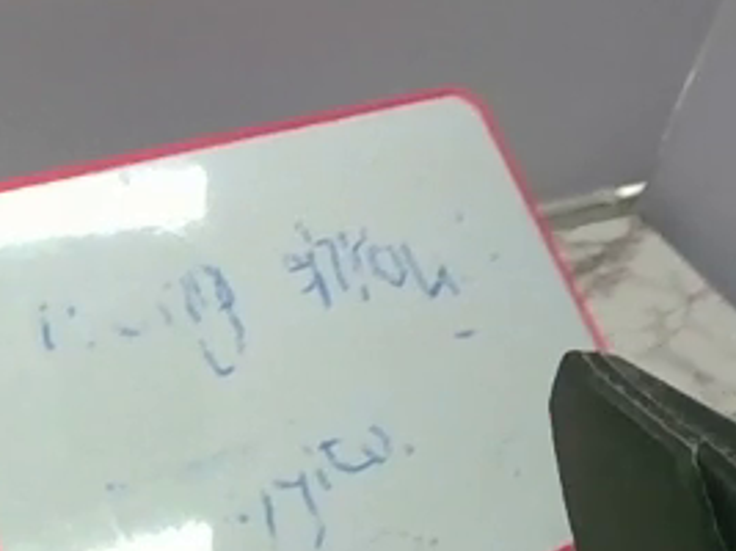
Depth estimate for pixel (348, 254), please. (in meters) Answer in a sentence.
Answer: From where the picture was taken, pixel (348, 254) is about 0.711 meters away.
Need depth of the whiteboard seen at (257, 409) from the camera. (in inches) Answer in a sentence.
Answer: From the viewpoint of this photo, the whiteboard seen at (257, 409) is 25.2 inches away.
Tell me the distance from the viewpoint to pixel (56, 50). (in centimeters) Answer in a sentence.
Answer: Pixel (56, 50) has a depth from the camera of 69.1 centimeters.
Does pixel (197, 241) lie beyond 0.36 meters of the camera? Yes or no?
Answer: yes
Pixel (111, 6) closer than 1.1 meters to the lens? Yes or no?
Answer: yes
